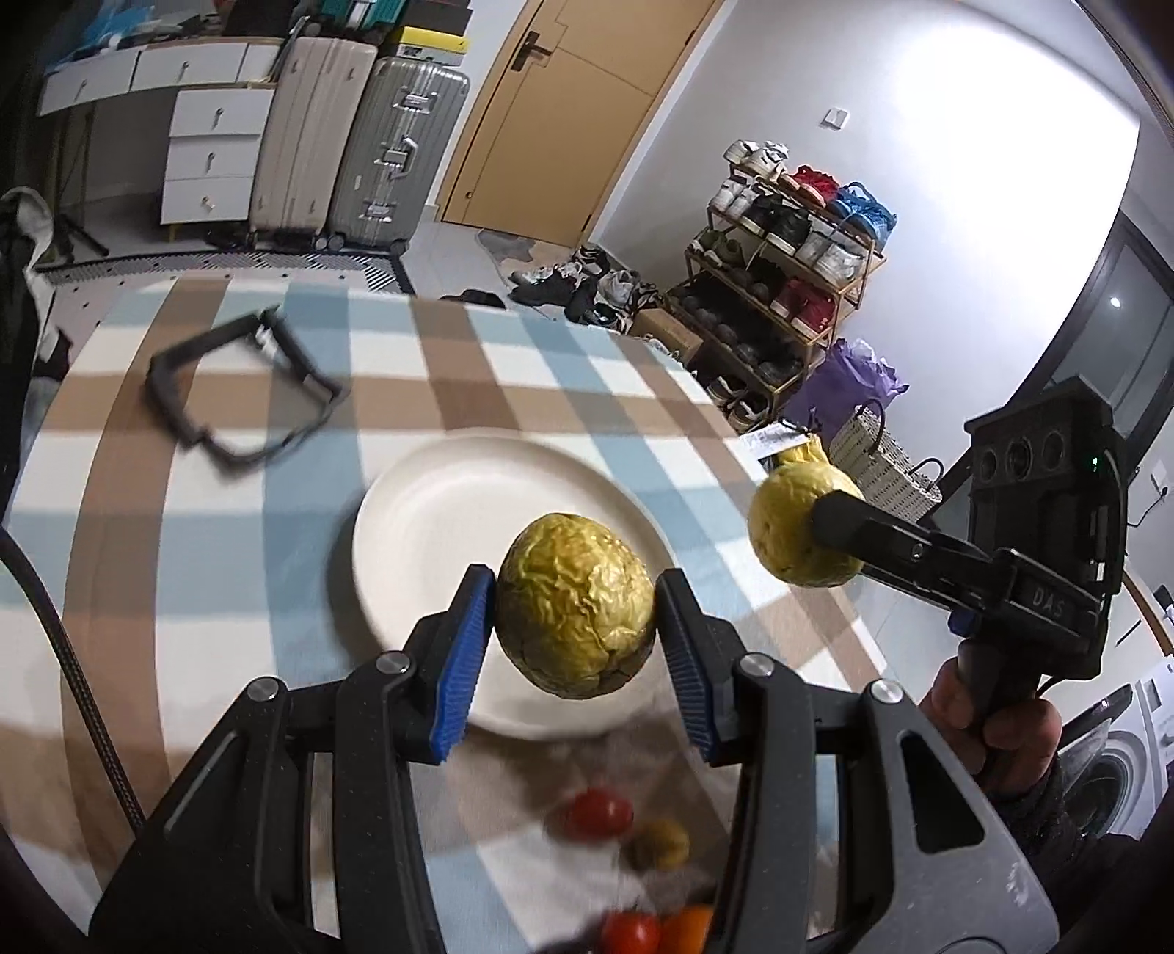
(1) Tell me: is the red tomato at pixel (596, 813) closer to or farther from the camera than the white plate at pixel (412, 529)?
Solution: closer
(2) Going by the photo, to move the white plate at pixel (412, 529) to where the red tomato at pixel (596, 813) is, would you go right or left?
Solution: right
(3) With respect to the red tomato at pixel (596, 813), what is the relative position of the wrinkled golden-brown fruit at pixel (577, 606) along the camera's left/right, up/down and forward/back axes? In m, please.
Solution: 0.009 m left, 0.126 m up, 0.060 m back
(4) In the photo, compared with the red tomato at pixel (596, 813), is the white plate at pixel (412, 529) down or up?
Solution: up
(5) Quick check: is the wrinkled golden-brown fruit at pixel (577, 606) too wide for fingers that open to 0.02 m?
Solution: yes
